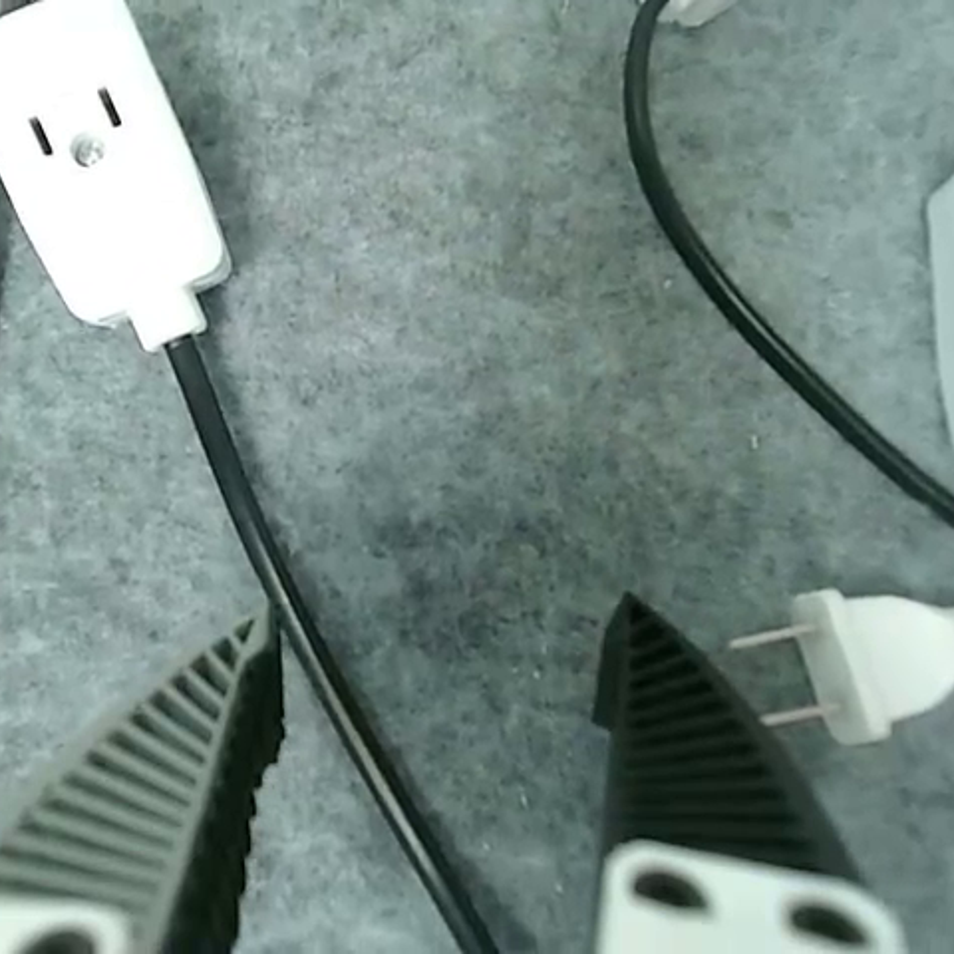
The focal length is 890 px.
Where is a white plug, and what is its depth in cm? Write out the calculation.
Position in the image: (885, 656)
Endpoints: (870, 739), (876, 596)
Apparent size = sqrt((876 - 870)^2 + (739 - 596)^2) = 143 px
Physical size ≈ 2.2 cm
Distance = focal length * physical size / apparent size = 890 * 2.2 / 143 = 13.7 cm
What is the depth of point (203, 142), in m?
0.17
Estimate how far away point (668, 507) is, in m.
0.16
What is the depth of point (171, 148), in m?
0.15
